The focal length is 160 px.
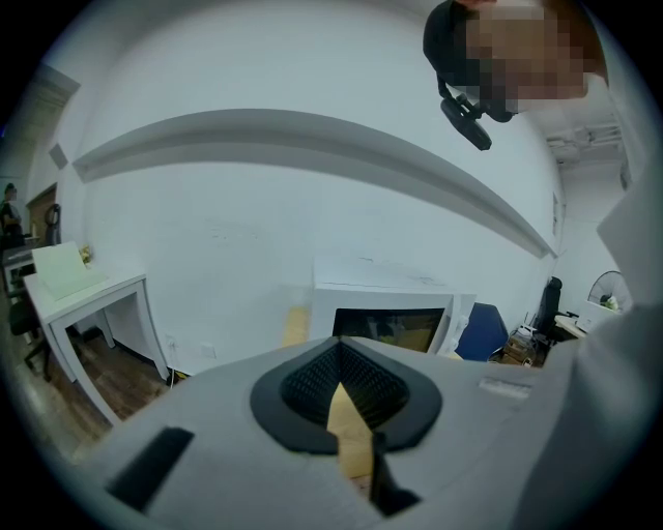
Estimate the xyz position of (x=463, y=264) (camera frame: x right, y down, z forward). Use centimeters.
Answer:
(81.9, 1.1, 83.2)

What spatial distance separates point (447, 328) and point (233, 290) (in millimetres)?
804

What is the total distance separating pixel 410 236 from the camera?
2.389 ft

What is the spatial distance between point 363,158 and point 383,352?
2.466 ft

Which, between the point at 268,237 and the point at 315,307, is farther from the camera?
the point at 268,237

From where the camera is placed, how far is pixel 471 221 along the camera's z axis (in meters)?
0.785

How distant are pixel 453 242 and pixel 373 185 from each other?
583mm

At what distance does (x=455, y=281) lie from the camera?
0.842m

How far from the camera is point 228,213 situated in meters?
0.572

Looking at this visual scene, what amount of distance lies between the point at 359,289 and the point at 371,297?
2.6 cm

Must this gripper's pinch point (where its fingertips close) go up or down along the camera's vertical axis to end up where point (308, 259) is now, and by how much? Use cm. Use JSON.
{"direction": "up", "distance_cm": 6.9}

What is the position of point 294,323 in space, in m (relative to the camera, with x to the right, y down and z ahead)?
(-0.151, 0.229, 0.554)

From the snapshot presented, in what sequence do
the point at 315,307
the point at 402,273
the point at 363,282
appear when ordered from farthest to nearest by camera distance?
the point at 402,273
the point at 363,282
the point at 315,307

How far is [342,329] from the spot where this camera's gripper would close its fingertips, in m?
0.193

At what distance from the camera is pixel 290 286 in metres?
0.676

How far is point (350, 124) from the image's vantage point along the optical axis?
44.9cm

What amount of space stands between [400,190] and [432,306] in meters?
0.580

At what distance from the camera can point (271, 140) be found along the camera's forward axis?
1.768 ft

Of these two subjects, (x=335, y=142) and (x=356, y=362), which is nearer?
(x=356, y=362)

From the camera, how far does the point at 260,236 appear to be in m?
0.614

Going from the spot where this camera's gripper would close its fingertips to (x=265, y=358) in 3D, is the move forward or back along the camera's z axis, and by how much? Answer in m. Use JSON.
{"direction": "back", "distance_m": 0.034}

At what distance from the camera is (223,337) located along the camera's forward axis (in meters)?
0.668

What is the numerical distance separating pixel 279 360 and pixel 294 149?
739mm

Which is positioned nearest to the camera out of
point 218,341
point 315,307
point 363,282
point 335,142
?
point 315,307

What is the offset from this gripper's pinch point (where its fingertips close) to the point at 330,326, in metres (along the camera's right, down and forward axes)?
(-0.016, 0.066, 0.169)

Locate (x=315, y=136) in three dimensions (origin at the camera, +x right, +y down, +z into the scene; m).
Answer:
(-0.083, -0.538, 0.552)

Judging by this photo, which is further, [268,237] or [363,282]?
[268,237]
